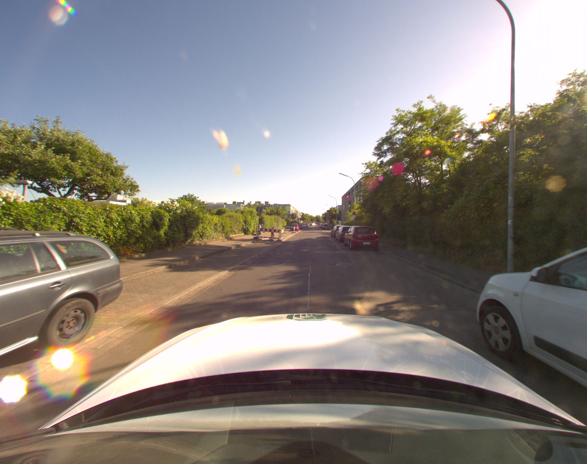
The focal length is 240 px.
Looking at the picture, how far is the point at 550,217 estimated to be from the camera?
19.9 feet

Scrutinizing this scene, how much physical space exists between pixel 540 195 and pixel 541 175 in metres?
0.59

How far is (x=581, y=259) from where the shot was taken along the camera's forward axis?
2108 mm

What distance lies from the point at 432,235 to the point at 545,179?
5945mm

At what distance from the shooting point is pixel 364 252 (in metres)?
13.8

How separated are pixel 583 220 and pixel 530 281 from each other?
5.00 m

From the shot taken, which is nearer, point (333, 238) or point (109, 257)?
point (109, 257)

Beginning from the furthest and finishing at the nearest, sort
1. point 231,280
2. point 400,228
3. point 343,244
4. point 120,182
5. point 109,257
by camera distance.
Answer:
point 343,244, point 400,228, point 120,182, point 231,280, point 109,257

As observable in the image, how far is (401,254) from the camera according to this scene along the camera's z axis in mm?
12378

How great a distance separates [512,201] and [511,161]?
236cm

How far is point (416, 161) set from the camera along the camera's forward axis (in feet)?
45.7

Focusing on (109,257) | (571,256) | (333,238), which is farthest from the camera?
(333,238)

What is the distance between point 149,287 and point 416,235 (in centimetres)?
1325

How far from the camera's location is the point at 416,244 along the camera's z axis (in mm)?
14174

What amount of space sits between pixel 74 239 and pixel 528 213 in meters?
10.4

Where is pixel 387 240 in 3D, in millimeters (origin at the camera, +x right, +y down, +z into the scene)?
(7283, 659, 18514)

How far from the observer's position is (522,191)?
801 centimetres

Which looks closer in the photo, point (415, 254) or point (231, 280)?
point (231, 280)

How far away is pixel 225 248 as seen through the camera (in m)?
13.7

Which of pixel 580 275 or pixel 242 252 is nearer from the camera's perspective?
pixel 580 275

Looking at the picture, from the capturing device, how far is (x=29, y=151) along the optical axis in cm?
835

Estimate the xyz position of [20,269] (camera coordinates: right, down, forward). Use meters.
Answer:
(-3.49, 0.47, 3.27)

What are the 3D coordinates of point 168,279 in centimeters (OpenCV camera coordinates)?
(-351, 132, 706)
